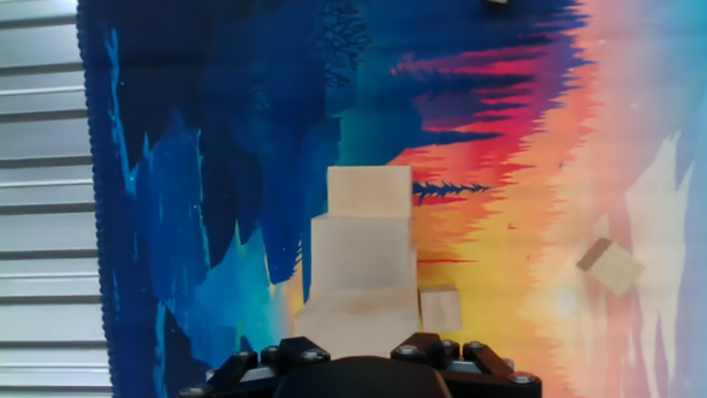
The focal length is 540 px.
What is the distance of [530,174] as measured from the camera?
1.406 feet

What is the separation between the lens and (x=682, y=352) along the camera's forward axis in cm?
41.8

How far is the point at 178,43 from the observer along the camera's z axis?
0.460m

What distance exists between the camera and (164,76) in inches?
18.22

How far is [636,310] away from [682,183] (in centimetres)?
10.5

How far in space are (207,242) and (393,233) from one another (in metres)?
0.205

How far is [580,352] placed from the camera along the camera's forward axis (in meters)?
0.428

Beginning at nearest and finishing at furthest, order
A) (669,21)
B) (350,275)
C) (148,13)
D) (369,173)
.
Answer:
(350,275) < (369,173) < (669,21) < (148,13)

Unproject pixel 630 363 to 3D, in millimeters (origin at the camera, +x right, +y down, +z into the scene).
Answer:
(218, 130, 423)

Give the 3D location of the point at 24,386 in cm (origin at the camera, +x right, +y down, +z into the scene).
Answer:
(-29.5, 16.9, 49.2)

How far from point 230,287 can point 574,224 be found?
0.287m

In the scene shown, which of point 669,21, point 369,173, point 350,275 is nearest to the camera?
point 350,275

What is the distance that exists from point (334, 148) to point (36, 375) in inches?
13.25

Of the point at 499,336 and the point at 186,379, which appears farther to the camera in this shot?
the point at 186,379

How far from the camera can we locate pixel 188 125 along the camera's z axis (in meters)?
0.462

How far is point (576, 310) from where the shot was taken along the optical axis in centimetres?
42.7

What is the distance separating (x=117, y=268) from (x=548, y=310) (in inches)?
14.35

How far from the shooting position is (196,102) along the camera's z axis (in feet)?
1.510

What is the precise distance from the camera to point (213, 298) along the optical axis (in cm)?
46.6

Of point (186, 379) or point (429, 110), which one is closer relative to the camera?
point (429, 110)

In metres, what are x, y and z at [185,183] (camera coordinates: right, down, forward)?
(-0.142, -0.013, 0.465)

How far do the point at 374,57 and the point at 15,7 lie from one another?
316 millimetres

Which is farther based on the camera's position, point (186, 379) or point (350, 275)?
point (186, 379)
